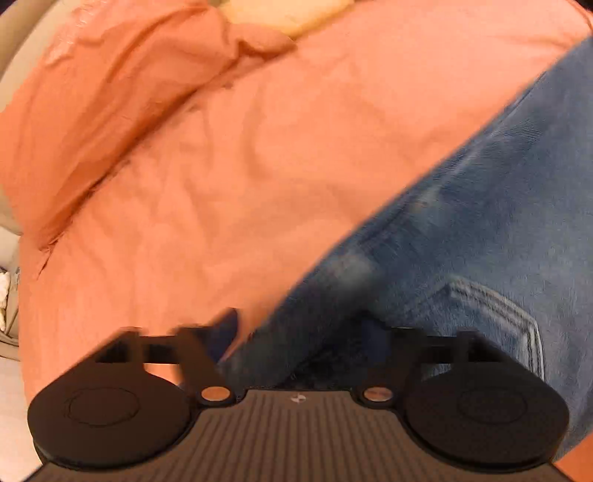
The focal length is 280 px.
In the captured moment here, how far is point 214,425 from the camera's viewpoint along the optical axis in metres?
0.050

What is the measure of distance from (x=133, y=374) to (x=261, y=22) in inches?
19.00

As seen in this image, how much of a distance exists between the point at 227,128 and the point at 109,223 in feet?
0.762

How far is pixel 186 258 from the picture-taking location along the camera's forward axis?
27.1cm

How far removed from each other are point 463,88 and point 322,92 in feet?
0.531

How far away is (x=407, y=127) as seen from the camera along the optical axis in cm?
23.2

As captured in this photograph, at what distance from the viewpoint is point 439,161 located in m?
0.213

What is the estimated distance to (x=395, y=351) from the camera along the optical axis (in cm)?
8.2

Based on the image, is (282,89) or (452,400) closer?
(452,400)

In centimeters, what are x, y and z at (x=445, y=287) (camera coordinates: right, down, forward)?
(8.0, 2.1, 13.8)

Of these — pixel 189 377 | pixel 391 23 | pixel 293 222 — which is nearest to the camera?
pixel 189 377

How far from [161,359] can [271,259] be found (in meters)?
0.157

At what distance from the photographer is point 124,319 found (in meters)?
0.279

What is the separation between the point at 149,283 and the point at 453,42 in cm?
49.0

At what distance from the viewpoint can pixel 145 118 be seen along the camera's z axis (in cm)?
35.3

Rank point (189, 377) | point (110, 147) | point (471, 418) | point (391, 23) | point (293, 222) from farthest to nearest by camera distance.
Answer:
point (110, 147)
point (391, 23)
point (293, 222)
point (189, 377)
point (471, 418)

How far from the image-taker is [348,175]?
23.7 cm

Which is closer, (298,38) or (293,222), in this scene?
(293,222)

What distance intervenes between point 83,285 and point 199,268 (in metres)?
0.251

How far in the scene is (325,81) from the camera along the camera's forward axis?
283mm

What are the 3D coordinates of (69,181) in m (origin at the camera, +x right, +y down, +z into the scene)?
(-0.417, -0.123, 0.355)

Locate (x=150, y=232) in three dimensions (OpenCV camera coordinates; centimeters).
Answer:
(-18.7, -2.2, 30.4)

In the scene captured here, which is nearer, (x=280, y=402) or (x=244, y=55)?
(x=280, y=402)
